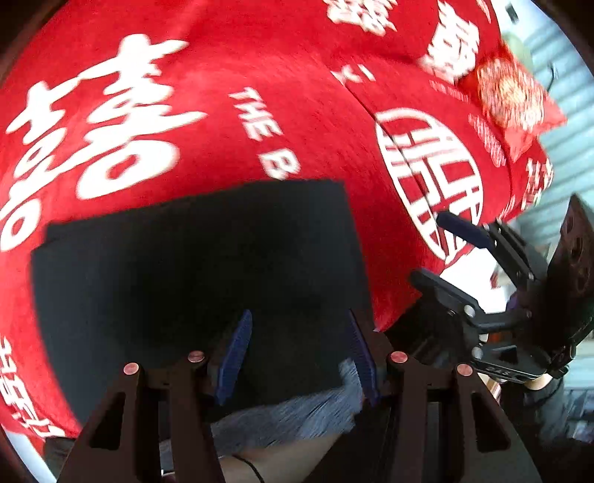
Q: farther from camera: the black pants at (196, 260) than the red blanket at (230, 123)? Return JSON.
A: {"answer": false}
Q: Between the surface at (314, 181) and the surface at (227, 373), which is nearer the lens? Return JSON.
A: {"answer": "surface at (227, 373)"}
Q: How far from the camera would you say the surface at (228, 209) is (mm)? Return JSON.
A: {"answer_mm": 170}
Q: Tell me the distance from the viewpoint to the surface at (316, 171). I need it in mm. Return JSON.
A: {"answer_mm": 234}
Q: What's the depth of the surface at (443, 144) in this frame (mm)? Return JSON.
A: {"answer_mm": 338}
